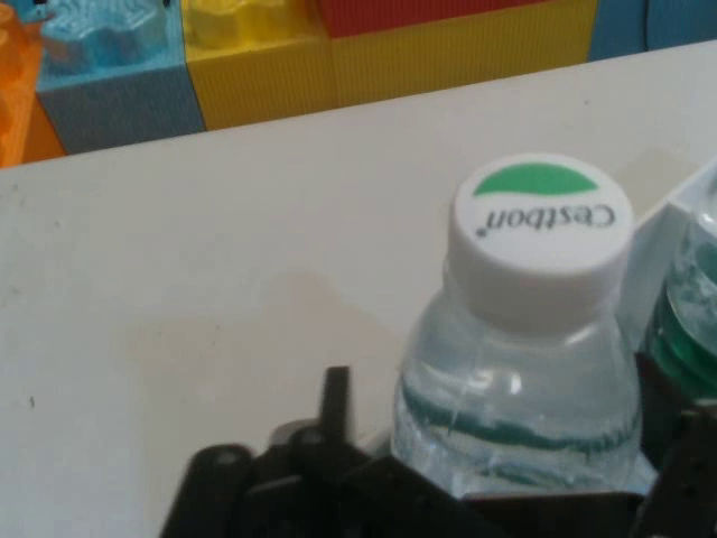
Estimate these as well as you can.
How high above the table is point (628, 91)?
Roughly 0.0 inches

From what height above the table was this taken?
Roughly 10.8 inches

